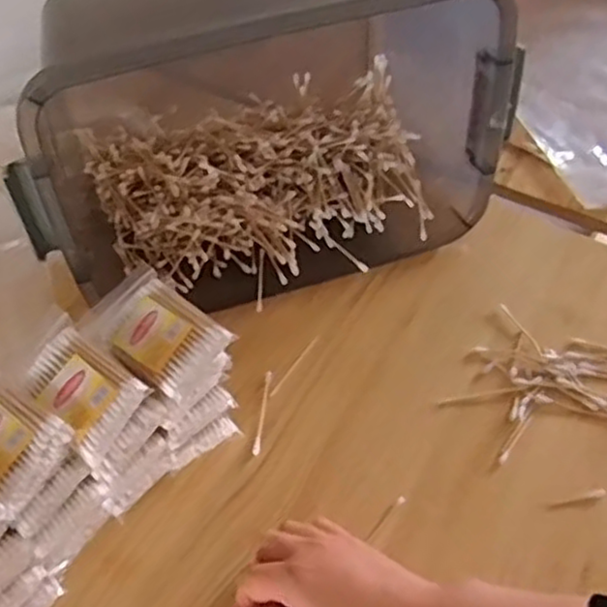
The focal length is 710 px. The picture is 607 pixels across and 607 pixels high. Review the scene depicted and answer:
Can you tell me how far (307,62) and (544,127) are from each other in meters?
0.269

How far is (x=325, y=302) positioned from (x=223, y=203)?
131 millimetres

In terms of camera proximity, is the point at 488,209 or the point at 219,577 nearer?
the point at 219,577

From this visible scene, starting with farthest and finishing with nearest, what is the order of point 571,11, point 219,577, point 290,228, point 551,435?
point 571,11 → point 290,228 → point 551,435 → point 219,577

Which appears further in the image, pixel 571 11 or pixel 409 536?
pixel 571 11

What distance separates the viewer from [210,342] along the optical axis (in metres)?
0.472

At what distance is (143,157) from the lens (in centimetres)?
65.4

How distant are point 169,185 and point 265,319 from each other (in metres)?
0.156

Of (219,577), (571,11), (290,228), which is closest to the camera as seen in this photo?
(219,577)

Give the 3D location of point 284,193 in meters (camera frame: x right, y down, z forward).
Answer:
(-0.019, -0.107, 0.679)

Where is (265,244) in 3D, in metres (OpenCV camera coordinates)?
(-0.035, -0.054, 0.645)

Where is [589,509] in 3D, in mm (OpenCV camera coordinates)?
(201, 145, 521)

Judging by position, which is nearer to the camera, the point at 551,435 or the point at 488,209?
the point at 551,435

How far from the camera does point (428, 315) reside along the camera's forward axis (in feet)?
2.054

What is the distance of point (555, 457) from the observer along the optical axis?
54.9 cm

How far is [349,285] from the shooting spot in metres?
0.638

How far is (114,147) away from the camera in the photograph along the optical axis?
65.4cm

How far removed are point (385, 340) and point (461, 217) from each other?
146mm

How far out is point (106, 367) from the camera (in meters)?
0.454

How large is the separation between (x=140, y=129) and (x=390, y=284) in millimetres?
278

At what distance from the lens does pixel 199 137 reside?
67.6 cm

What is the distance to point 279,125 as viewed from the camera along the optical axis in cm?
70.1

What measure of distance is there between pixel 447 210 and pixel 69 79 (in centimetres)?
36.8
